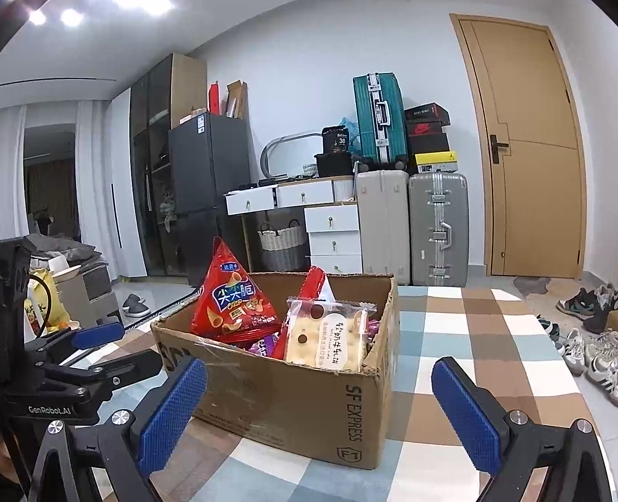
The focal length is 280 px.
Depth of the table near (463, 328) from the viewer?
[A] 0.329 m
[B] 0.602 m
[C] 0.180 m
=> A
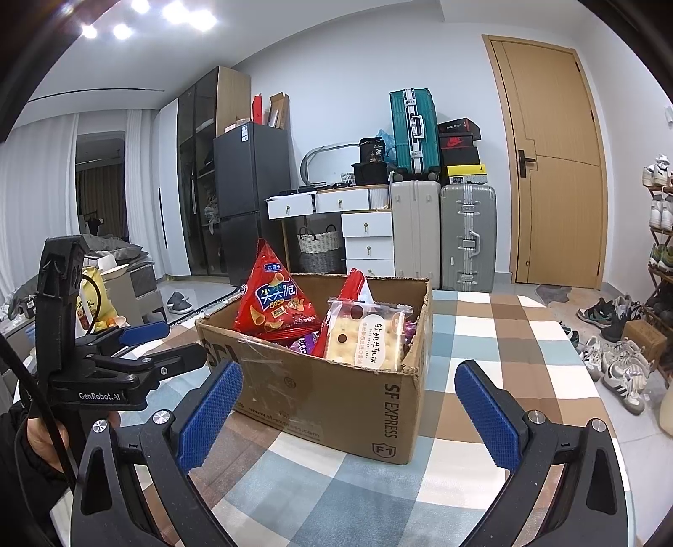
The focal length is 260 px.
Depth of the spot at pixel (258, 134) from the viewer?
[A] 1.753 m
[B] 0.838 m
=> A
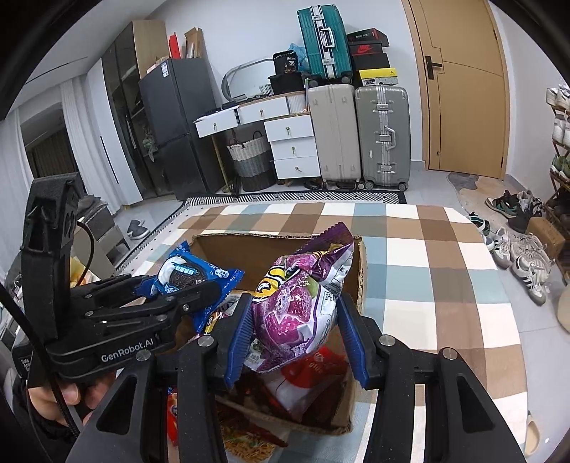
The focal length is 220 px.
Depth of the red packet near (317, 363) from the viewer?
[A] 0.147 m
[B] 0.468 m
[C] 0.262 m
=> A
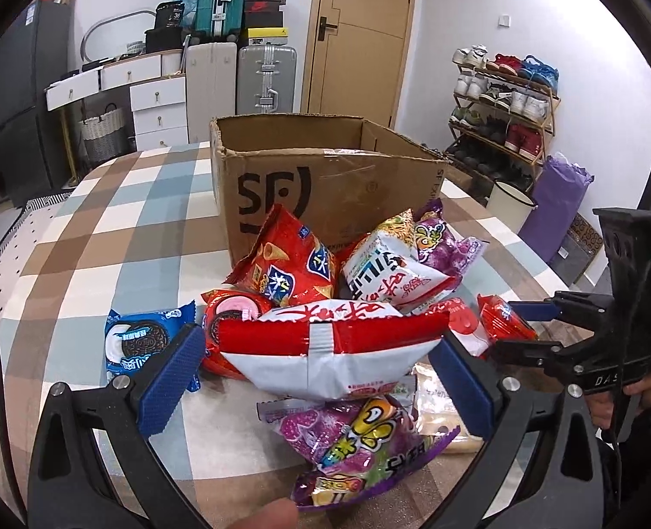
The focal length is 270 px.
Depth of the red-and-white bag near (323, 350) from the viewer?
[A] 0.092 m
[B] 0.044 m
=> A
